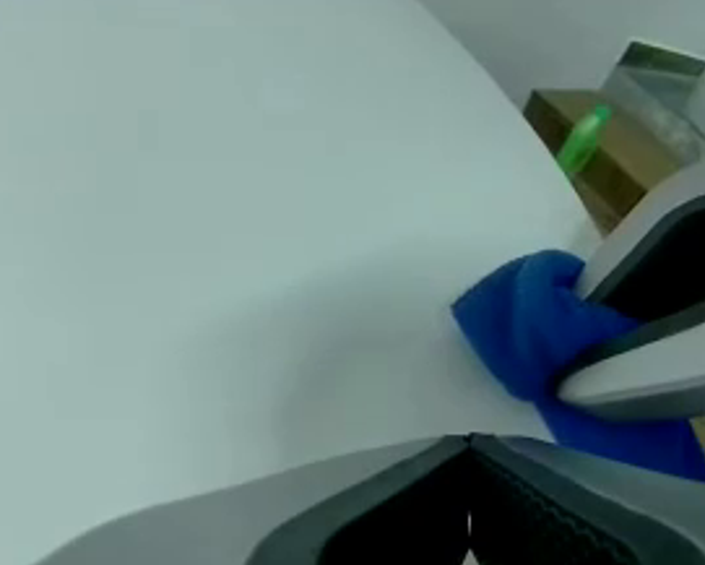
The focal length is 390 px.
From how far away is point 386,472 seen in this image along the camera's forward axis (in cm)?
9.1

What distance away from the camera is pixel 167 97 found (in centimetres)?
18.3

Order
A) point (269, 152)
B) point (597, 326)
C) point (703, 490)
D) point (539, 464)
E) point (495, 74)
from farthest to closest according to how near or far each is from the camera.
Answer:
point (495, 74), point (269, 152), point (597, 326), point (539, 464), point (703, 490)

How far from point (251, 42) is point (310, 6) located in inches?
2.87

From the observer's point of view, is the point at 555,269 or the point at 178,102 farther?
the point at 178,102

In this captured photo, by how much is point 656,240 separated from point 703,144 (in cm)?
116.7

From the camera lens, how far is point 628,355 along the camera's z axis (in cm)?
9.9

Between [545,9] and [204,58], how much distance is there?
845 millimetres

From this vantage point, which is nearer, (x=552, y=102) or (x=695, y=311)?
(x=695, y=311)

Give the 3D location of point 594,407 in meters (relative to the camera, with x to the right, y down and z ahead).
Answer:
(0.076, 0.043, 0.109)

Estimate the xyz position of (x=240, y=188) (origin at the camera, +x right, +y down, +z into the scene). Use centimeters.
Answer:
(-4.8, -3.9, 16.8)

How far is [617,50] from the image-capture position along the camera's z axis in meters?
0.87

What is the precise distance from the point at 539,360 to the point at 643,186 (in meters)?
0.89

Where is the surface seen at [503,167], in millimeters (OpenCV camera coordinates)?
(88, -69, 216)

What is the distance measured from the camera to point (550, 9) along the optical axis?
0.68m

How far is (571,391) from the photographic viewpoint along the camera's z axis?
4.49 inches

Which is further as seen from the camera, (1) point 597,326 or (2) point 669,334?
(1) point 597,326

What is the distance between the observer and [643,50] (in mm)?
908

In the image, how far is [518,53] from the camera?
0.77 meters

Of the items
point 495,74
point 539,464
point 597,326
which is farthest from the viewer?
point 495,74

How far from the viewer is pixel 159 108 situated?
0.585 ft

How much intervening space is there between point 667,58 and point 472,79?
1.42m

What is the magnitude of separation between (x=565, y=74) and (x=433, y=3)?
54.5cm
